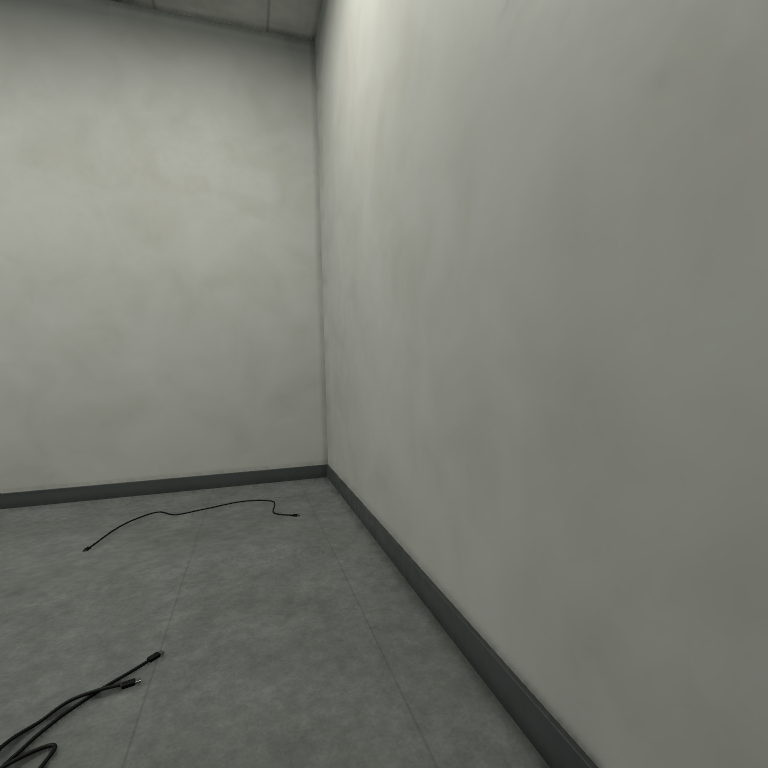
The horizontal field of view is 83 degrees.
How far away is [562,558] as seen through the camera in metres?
0.680

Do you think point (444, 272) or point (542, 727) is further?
point (444, 272)

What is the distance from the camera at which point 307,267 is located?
2688 millimetres

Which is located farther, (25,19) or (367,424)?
(25,19)

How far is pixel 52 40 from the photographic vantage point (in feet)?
7.463

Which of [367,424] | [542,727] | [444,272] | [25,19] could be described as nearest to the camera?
[542,727]

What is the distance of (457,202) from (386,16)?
887 mm

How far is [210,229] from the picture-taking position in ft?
8.264

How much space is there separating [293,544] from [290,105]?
2514 mm

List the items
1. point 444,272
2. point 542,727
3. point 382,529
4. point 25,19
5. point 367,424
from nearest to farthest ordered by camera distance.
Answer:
point 542,727 < point 444,272 < point 382,529 < point 367,424 < point 25,19

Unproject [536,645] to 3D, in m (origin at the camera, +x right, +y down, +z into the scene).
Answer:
(0.264, 0.452, 0.751)

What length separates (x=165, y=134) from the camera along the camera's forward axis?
244.0 cm

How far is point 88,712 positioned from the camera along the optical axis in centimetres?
85.4

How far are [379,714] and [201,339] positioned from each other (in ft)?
7.136

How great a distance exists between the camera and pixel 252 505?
2.185 m

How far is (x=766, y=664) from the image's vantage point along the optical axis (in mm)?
411

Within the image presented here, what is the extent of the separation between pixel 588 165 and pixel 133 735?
121.8 cm

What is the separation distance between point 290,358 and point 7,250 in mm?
1524

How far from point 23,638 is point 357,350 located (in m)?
1.384

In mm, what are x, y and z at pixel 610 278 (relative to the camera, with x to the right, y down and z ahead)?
(298, -139, 572)

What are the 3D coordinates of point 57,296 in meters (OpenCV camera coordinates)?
(-1.730, -0.464, 2.302)

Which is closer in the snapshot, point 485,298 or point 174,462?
point 485,298

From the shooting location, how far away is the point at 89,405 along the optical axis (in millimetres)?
2355
